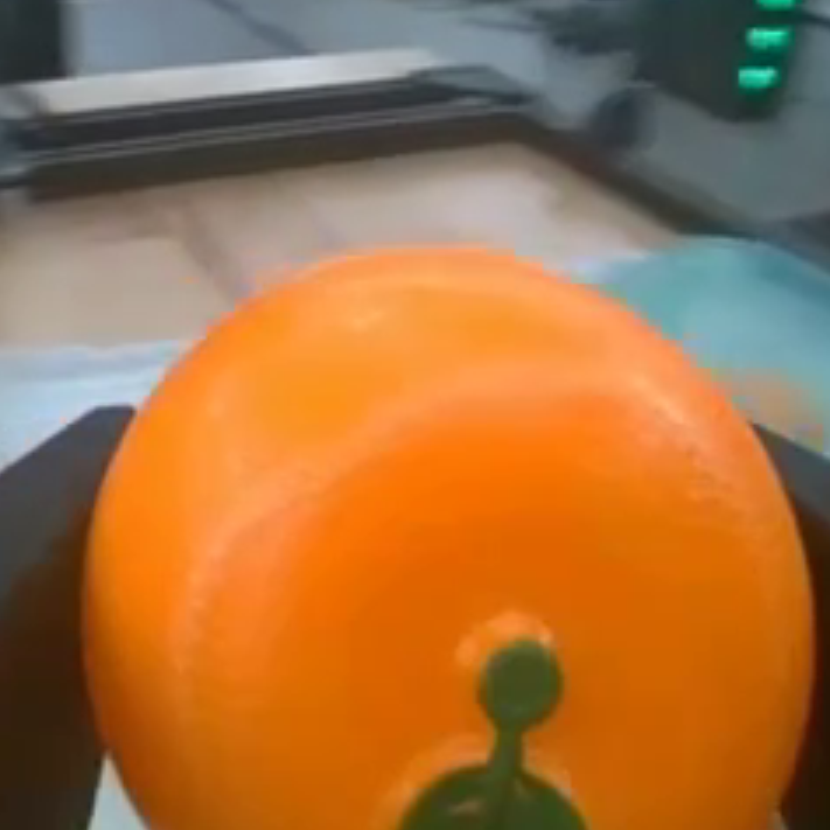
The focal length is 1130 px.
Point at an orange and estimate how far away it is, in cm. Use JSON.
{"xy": [443, 488], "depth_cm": 6.7}
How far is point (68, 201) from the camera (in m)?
0.578
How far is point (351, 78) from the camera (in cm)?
72.6
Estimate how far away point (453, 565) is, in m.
0.067
